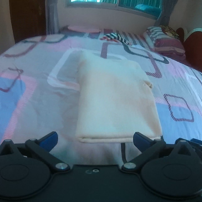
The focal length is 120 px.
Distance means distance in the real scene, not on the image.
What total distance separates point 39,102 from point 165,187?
264 millimetres

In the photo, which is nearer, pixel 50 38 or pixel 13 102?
pixel 13 102

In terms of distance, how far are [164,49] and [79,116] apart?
1.516 metres

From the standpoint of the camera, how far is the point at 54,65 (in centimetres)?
33.8

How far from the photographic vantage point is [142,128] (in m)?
0.214

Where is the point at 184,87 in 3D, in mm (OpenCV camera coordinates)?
(349, -60, 385)

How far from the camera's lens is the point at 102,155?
0.186 m

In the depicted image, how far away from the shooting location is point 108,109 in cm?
21.7

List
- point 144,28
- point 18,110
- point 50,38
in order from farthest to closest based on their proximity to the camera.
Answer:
1. point 144,28
2. point 50,38
3. point 18,110

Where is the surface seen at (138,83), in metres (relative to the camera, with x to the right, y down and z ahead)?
(0.092, -0.044, 0.271)

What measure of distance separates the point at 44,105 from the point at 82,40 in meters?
0.415

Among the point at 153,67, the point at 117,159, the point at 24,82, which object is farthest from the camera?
the point at 153,67

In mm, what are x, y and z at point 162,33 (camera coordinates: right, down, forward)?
(866, -940, 1235)

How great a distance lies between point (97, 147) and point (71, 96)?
13.1 cm

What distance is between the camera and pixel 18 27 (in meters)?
1.500

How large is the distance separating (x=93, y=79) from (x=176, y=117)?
247mm

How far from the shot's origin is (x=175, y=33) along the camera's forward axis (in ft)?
3.952

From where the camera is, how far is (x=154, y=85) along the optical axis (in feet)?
1.157

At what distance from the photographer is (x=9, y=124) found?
0.602 ft

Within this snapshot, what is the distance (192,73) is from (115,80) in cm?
57.1

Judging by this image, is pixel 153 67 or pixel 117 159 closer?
pixel 117 159

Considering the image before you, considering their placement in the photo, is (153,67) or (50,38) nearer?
(153,67)

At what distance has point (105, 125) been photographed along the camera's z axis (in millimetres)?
200
